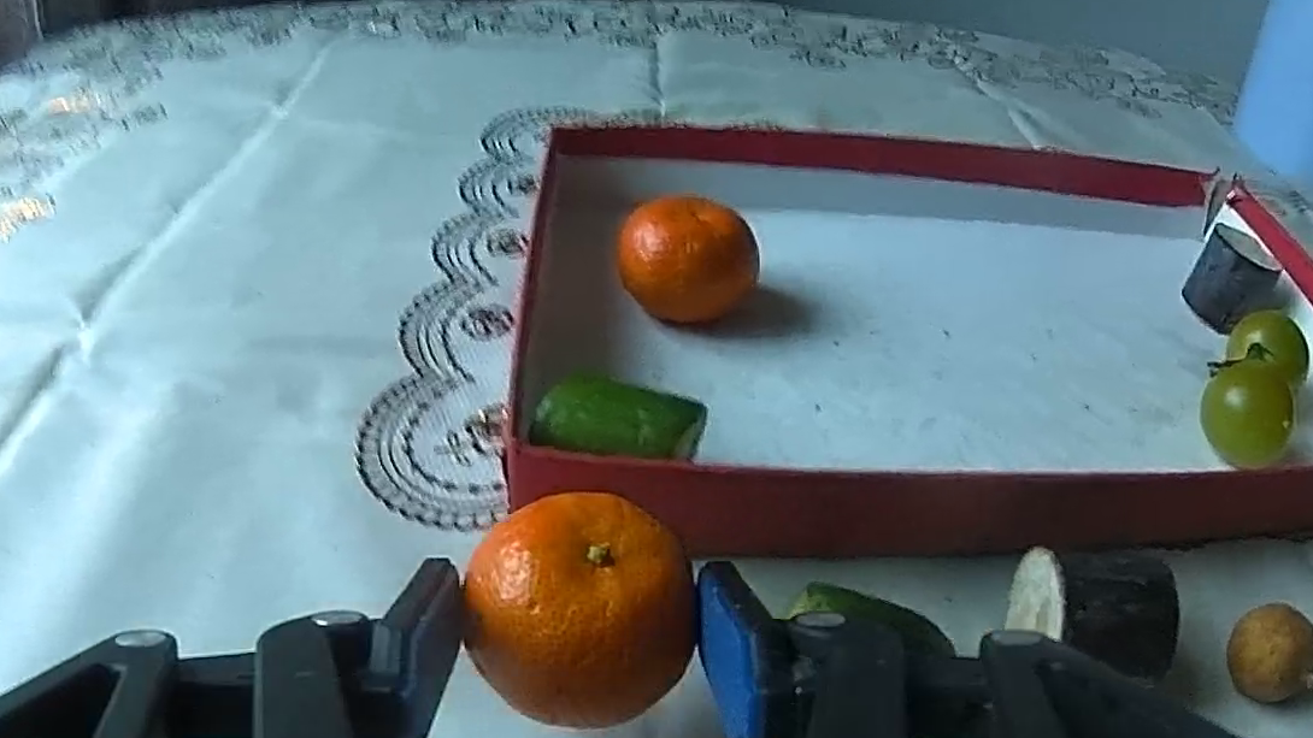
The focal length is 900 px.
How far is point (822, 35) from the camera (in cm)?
56.6
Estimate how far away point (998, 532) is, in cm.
20.1
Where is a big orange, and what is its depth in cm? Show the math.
Pixel: (577, 589)
Endpoints: (468, 613), (692, 607)
Size in the image = √((692 − 468)² + (613 − 607)²) = 224 px
Physical size ≈ 3.4 cm
Distance = focal length × physical size ÷ size in the image = 900 × 3.4 ÷ 224 = 13.7 cm
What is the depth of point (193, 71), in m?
0.491
